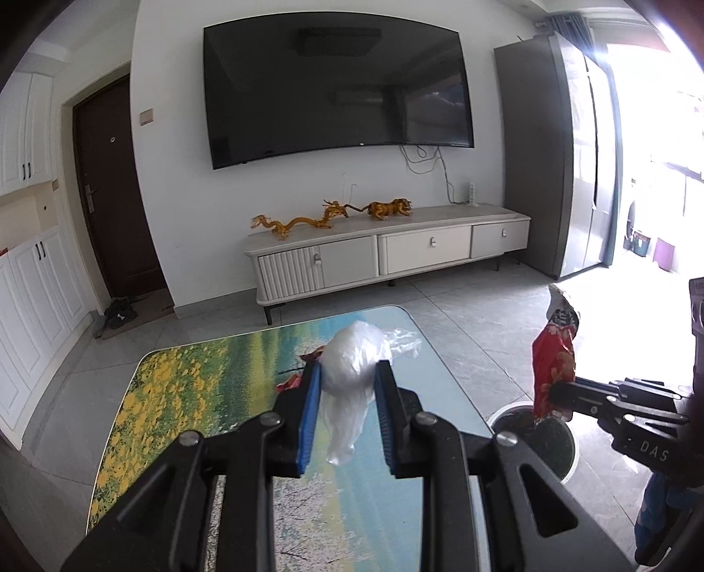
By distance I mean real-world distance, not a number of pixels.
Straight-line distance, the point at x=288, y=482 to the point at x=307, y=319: 3.7 feet.
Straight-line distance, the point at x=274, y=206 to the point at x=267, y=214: 0.2 feet.
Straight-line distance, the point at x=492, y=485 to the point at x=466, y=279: 5.6 feet.
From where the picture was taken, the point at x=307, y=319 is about 4.5 feet away.
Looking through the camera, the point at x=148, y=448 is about 0.9 feet away.
